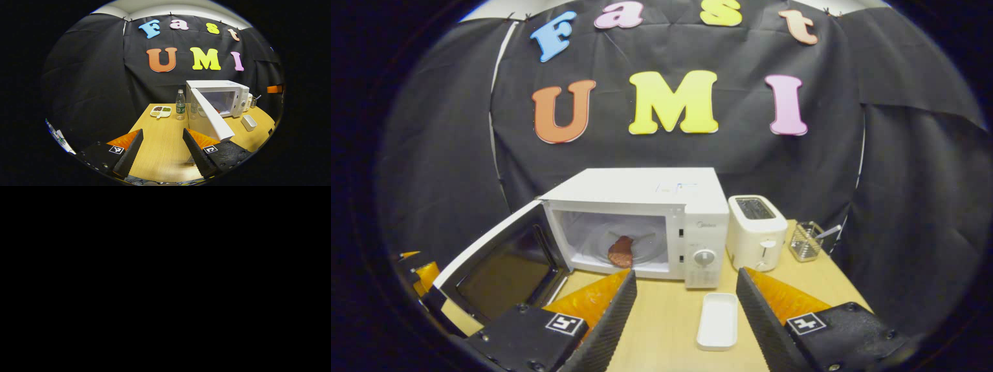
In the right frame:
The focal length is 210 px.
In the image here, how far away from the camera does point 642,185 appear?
496 millimetres

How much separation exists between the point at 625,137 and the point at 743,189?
1.816 ft

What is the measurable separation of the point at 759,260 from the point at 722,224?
21.0 centimetres

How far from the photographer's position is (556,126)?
0.80 m

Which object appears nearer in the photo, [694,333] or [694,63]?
[694,333]

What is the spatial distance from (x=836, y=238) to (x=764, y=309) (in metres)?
1.21

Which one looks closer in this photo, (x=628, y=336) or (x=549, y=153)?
(x=628, y=336)

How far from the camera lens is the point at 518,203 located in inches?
35.98

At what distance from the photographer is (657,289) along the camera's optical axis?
0.45 metres

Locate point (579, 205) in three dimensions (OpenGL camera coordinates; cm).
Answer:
(-17.5, -4.5, -41.1)

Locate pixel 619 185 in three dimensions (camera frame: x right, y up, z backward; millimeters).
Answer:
(-105, 4, -506)

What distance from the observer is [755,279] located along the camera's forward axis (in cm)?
11.3

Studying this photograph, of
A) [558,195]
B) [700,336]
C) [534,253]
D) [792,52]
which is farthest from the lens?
[792,52]

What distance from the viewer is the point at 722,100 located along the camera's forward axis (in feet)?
2.43

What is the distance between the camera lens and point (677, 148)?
813mm

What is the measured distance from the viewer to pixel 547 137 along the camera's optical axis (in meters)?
0.82

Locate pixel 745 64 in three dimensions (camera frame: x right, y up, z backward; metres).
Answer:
(0.336, 0.592, -0.675)

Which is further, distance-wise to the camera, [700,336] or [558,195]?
[558,195]

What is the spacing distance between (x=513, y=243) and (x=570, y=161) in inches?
24.25

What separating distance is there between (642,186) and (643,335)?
0.38 meters

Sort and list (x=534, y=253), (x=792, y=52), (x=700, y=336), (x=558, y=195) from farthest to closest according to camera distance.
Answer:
1. (x=792, y=52)
2. (x=558, y=195)
3. (x=534, y=253)
4. (x=700, y=336)

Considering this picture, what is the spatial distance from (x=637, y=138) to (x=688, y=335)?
0.77 m

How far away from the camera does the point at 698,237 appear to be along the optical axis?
1.213 feet
